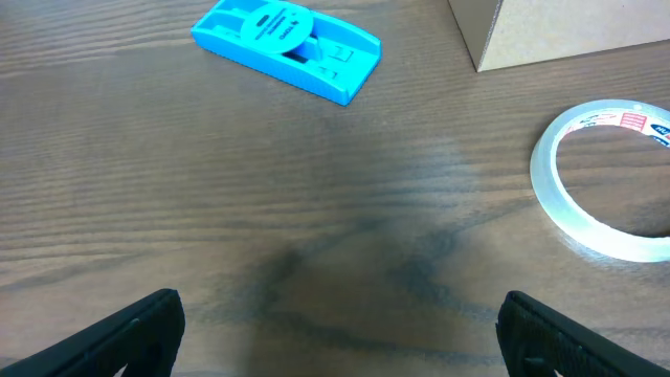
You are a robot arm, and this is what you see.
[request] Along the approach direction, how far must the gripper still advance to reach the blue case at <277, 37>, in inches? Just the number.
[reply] 7.4
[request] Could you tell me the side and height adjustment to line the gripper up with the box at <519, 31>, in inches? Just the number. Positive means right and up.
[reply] (4.5, 2.7)
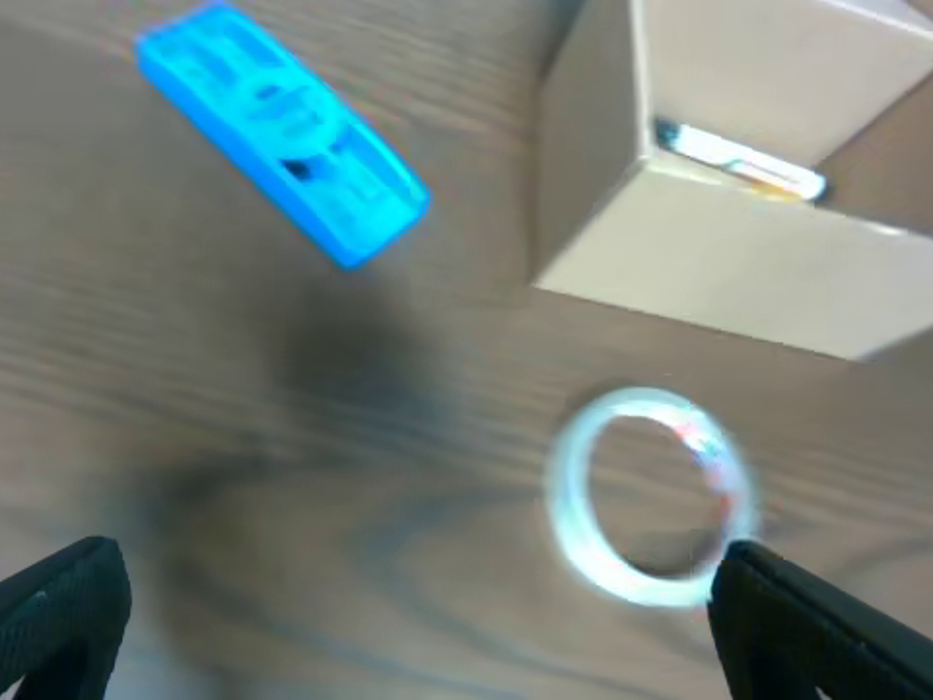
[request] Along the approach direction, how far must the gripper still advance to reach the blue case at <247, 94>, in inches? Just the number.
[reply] 9.1
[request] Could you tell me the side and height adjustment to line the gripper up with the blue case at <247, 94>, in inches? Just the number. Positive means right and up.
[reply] (-2.9, 2.0)
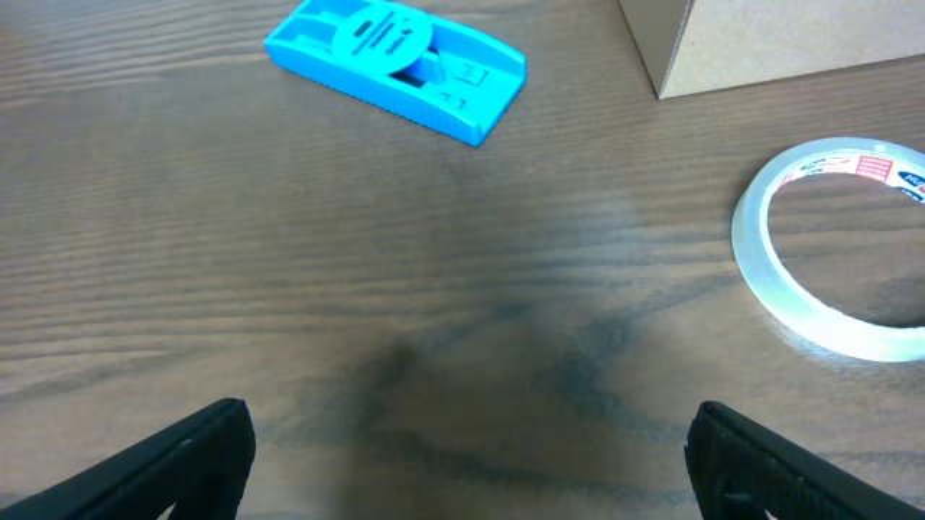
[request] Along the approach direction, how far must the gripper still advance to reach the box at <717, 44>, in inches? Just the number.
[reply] 6.5
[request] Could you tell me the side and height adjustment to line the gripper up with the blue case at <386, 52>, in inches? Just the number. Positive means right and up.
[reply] (-1.6, 2.5)
